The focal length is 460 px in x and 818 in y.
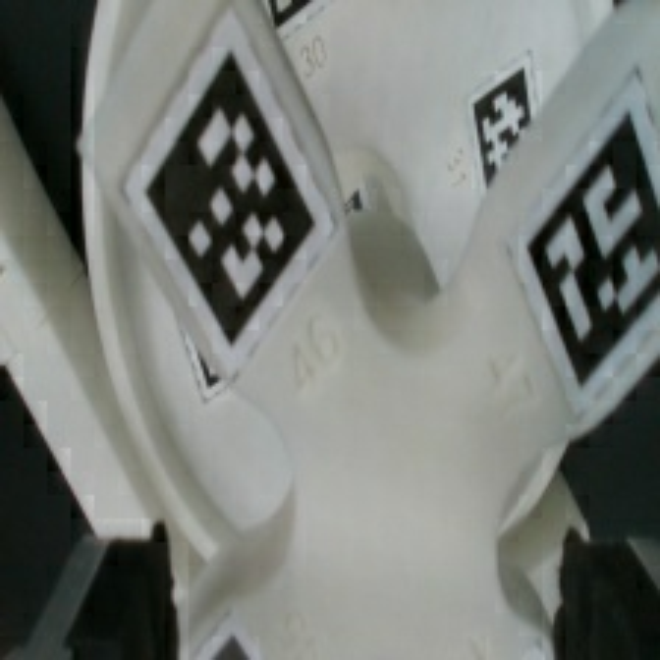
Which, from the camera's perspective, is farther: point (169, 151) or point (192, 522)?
point (192, 522)

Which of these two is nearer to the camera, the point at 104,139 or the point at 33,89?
the point at 104,139

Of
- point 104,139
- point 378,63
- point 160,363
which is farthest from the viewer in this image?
point 160,363

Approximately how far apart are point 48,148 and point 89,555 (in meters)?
0.14

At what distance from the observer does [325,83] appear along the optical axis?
177 millimetres

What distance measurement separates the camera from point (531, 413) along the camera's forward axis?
88mm

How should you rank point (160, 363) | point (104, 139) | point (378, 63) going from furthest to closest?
point (160, 363) → point (378, 63) → point (104, 139)

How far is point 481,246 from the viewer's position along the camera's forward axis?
0.08m

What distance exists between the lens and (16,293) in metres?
0.17

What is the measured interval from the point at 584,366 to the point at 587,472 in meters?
0.16

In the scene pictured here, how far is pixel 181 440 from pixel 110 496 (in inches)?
1.21

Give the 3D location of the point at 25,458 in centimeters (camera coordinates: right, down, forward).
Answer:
(-13.9, 3.4, 21.0)

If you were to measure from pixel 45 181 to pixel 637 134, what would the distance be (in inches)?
7.79

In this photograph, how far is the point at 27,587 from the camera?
0.22 m

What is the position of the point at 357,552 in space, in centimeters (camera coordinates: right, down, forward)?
(0.5, 2.6, 9.3)

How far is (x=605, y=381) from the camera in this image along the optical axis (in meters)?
0.09

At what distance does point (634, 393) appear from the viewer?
0.21 metres

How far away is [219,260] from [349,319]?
23 millimetres

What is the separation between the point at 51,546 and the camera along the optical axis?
8.67 inches

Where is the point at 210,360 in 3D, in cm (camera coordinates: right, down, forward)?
(-2.2, 0.4, 8.3)

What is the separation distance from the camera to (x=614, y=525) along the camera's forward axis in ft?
0.75

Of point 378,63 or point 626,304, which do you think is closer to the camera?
point 626,304
